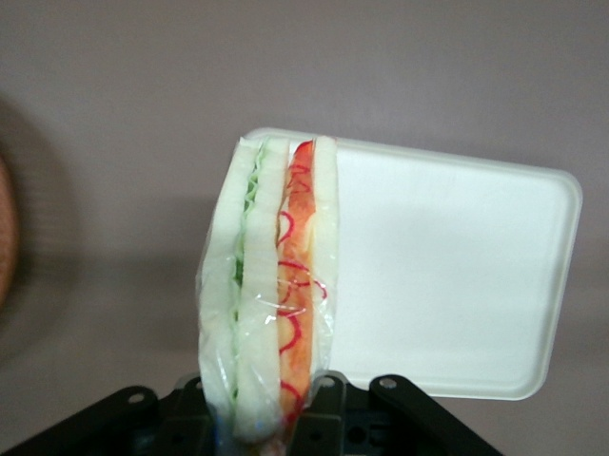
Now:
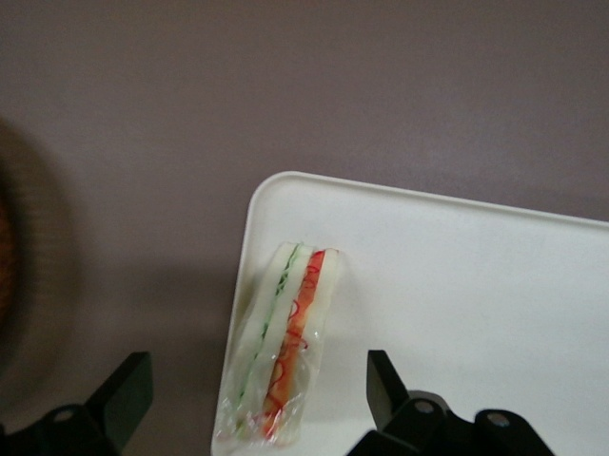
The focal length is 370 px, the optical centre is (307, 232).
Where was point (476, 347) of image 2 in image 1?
[409, 258]
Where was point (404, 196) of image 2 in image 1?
[355, 147]
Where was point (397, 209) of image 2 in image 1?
[350, 158]
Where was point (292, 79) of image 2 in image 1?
[262, 50]
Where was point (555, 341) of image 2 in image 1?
[461, 250]
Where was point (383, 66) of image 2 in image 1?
[335, 41]
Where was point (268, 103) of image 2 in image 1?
[242, 70]
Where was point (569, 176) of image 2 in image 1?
[470, 130]
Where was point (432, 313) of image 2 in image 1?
[378, 236]
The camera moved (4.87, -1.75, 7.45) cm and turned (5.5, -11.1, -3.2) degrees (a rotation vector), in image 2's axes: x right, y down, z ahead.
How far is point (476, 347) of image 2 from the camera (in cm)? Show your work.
In image 1: (409, 258)
Lens distortion: small
With the camera's turn undone = (409, 258) rotated by (-5.5, 11.1, 3.2) degrees = (491, 306)
Parallax in y = 306 − 347 = -41 px
Pixels from centre = 306 − 232 = 74 px
Depth = (focal length × move down − pixels from centre × move ahead) ÷ parallax = (370 × (-1.75) − 74 × 7.45) ÷ (-41) = (-647.5 − 551.3) ÷ (-41) = -1198.8 ÷ (-41) = 29.2 cm
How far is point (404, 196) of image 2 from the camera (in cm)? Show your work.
In image 1: (355, 147)
Lens distortion: small
With the camera's turn undone = (355, 147) rotated by (-5.5, 11.1, 3.2) degrees = (433, 186)
Parallax in x = 433 − 404 = 29 px
Pixels from centre = 433 − 307 = 126 px
Depth = (focal length × move right − pixels from centre × move ahead) ÷ parallax = (370 × 4.87 − 126 × 7.45) ÷ 29 = (1801.9 − 938.7) ÷ 29 = 863.2 ÷ 29 = 29.8 cm
